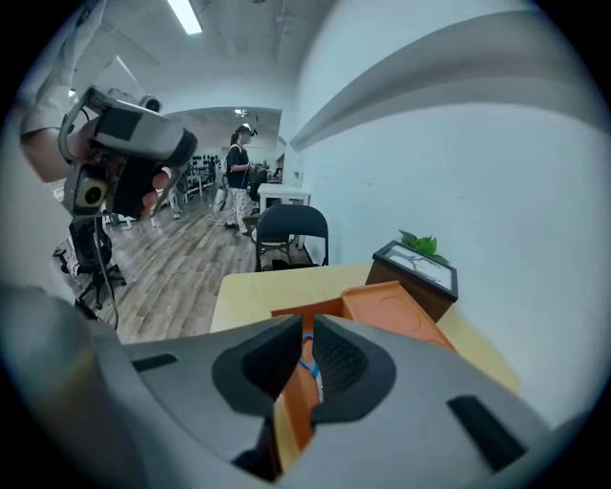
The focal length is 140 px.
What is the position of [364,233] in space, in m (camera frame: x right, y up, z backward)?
(0.312, 0.061, -0.777)

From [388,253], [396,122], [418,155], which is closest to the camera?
[388,253]

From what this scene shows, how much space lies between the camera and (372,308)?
9.32 inches

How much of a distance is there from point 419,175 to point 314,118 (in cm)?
115.9

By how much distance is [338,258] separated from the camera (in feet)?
3.562

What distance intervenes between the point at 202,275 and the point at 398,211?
5.760 ft

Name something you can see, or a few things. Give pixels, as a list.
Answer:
- orange container wall [297,406]
- blue handles [314,370]

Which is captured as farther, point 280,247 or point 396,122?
point 280,247

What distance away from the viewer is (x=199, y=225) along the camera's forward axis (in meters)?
2.377

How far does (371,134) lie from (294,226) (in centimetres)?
70.0

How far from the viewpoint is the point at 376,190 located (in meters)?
0.659

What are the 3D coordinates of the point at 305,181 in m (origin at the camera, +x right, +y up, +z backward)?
(-0.036, 0.867, -1.910)

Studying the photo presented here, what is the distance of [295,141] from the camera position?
2114 mm

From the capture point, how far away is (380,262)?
320 millimetres

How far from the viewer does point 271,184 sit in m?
2.147

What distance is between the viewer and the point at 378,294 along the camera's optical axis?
260mm

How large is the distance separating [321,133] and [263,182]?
2010mm

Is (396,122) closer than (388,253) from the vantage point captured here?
No
